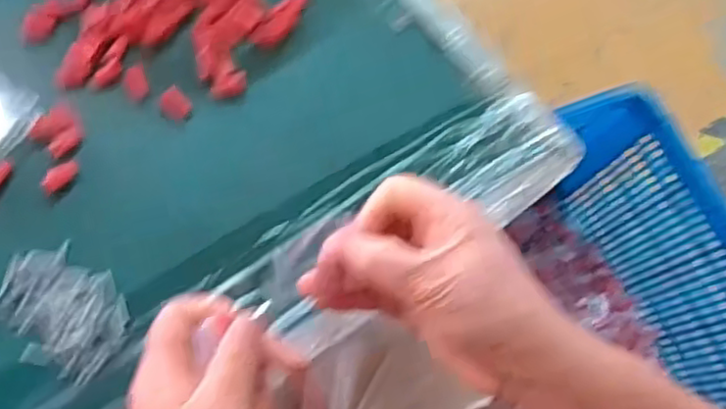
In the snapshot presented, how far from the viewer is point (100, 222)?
468mm

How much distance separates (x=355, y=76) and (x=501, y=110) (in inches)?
4.37

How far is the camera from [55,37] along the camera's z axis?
1.704 ft

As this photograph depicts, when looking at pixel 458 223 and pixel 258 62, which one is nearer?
pixel 458 223

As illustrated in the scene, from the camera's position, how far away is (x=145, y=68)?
0.511 m

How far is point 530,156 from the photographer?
0.528 metres

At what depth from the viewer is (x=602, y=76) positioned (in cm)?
169.7

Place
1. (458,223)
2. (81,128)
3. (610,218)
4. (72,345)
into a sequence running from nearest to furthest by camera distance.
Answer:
(458,223) → (72,345) → (81,128) → (610,218)

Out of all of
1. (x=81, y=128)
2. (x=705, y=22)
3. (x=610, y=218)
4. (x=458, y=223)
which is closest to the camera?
(x=458, y=223)

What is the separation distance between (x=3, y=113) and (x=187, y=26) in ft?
0.508

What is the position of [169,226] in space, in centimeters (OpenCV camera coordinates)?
(-13.7, 1.6, 47.9)

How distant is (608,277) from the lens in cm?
128.4

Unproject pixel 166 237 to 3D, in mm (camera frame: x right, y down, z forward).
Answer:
(-139, 24, 475)

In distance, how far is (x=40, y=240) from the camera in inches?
18.07

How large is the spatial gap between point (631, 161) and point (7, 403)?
3.225 ft

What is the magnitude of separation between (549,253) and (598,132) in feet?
0.813

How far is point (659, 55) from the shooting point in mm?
1660

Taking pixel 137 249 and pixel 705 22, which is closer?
pixel 137 249

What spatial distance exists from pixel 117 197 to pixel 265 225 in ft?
0.355

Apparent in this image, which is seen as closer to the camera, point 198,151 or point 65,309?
point 65,309

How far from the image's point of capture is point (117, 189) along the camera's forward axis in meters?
0.476

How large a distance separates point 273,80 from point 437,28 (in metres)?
0.134

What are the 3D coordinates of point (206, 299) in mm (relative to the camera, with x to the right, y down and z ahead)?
(-82, 50, 356)
